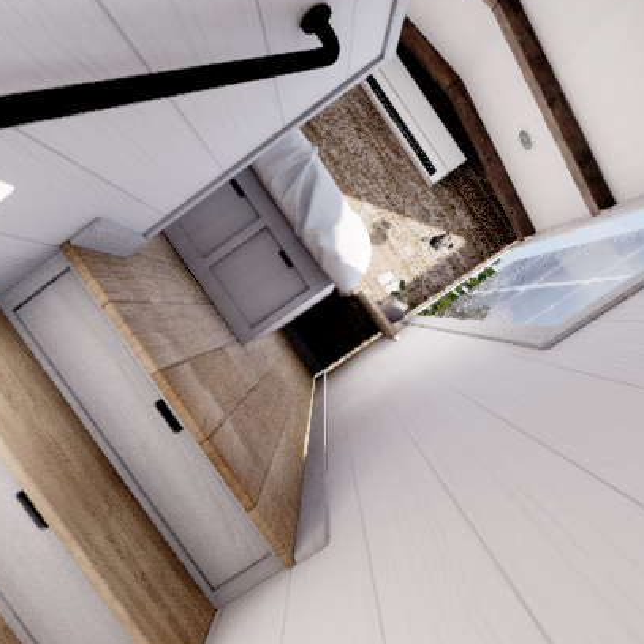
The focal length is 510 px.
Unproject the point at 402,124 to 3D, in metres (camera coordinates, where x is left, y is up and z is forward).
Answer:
(-0.65, 1.64, 4.43)

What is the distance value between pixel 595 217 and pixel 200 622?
310 cm

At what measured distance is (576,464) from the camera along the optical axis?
95 centimetres

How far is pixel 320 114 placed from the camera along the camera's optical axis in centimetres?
460

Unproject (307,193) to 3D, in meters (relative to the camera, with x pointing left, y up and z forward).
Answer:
(0.07, 0.57, 2.32)

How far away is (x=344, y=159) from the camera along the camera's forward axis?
182 inches

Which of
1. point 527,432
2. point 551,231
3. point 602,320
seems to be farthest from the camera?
point 551,231

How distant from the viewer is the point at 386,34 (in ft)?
4.62

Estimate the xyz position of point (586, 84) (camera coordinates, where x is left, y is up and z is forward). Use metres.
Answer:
(-1.43, 1.29, 2.99)

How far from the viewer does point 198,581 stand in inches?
50.3

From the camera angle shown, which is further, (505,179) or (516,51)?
(505,179)

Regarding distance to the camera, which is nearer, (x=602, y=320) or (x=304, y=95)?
(x=304, y=95)

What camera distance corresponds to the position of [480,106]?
4.27 m

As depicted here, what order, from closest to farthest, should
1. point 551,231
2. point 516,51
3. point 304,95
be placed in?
point 304,95 → point 516,51 → point 551,231

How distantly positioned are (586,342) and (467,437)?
0.45 m

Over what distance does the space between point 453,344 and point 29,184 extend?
200 cm

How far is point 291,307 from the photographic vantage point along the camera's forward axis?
7.87ft

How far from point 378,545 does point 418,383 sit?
1.16 metres

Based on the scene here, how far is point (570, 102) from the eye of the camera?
319 centimetres

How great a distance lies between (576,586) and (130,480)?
1.03 meters

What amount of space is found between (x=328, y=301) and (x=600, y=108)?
95.4 inches

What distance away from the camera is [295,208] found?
90.4 inches

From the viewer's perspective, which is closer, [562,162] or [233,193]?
[233,193]
